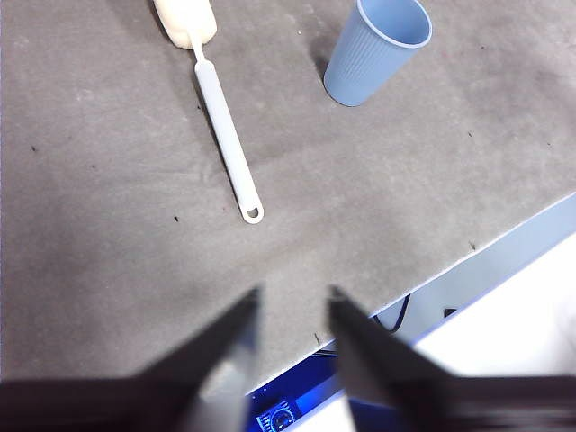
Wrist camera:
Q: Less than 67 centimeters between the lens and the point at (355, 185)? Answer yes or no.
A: Yes
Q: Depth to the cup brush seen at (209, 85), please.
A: Roughly 39.0 centimeters
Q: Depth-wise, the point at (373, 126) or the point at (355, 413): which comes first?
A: The point at (355, 413)
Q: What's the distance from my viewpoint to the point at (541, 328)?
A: Roughly 45.1 centimeters
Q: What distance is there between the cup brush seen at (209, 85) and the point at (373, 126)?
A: Roughly 19.4 centimeters
